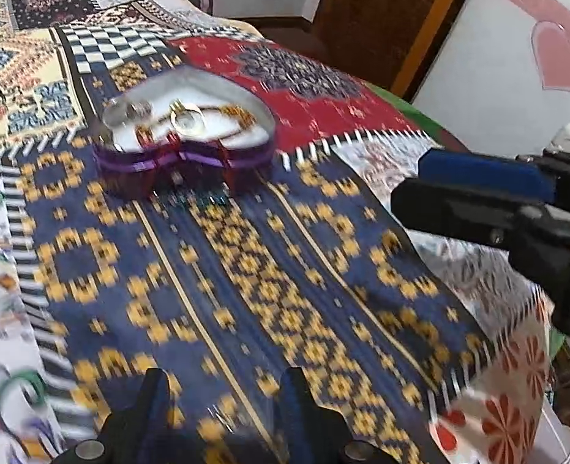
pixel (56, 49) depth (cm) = 25.9
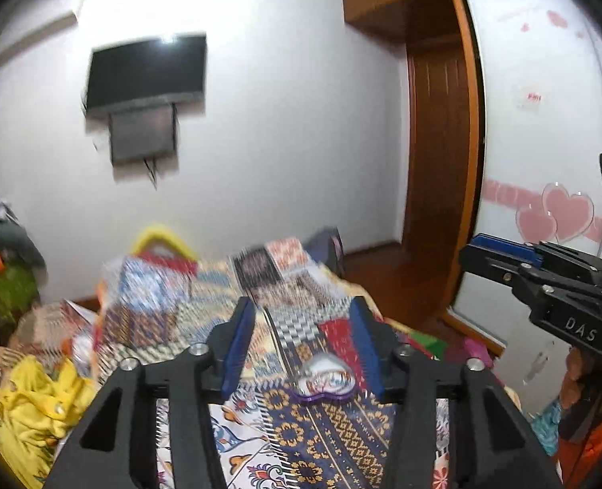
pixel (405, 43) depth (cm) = 153.6
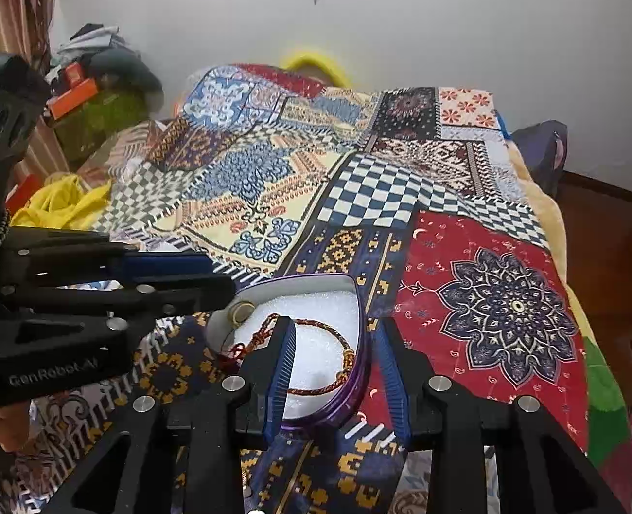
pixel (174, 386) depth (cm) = 17.8
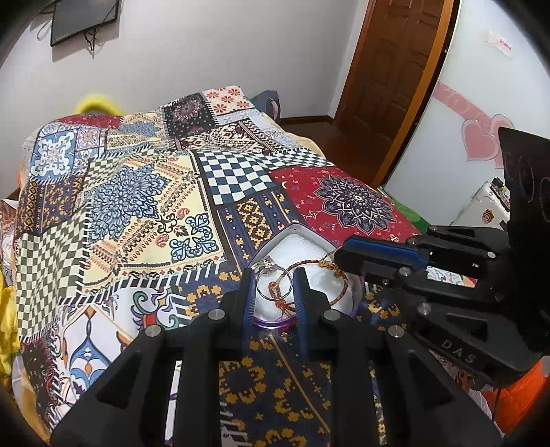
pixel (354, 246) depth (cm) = 13.2
